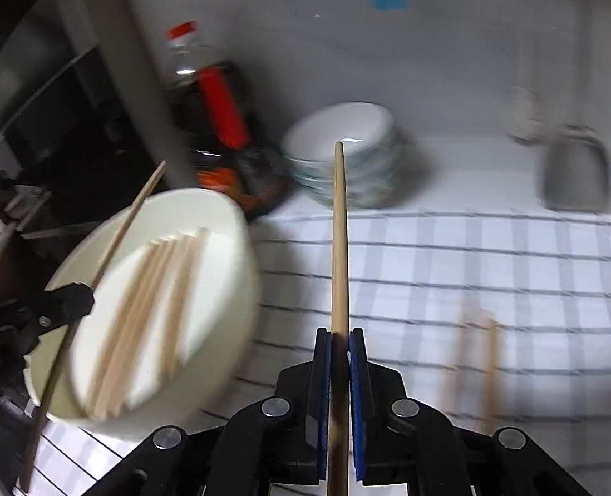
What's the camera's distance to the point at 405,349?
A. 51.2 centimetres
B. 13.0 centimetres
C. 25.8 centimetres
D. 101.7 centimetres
C
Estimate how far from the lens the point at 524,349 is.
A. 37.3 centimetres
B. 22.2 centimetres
B
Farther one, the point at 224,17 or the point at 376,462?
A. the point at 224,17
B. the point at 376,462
A
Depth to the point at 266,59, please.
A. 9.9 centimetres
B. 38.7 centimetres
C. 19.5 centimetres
B
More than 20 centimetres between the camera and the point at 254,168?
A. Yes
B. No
A
